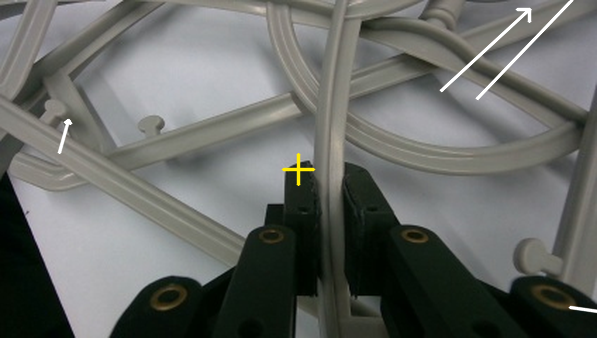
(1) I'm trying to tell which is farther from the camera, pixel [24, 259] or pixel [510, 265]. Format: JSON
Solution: {"estimate": "pixel [24, 259]"}
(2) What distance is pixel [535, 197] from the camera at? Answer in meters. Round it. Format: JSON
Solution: {"estimate_m": 0.11}
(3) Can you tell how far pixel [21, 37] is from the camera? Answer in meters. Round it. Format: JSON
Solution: {"estimate_m": 0.12}
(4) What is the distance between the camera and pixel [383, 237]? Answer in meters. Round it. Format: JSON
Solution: {"estimate_m": 0.07}
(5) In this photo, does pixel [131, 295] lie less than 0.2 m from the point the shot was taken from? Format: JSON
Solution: {"estimate": true}
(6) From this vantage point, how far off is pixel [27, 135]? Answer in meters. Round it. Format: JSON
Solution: {"estimate_m": 0.11}
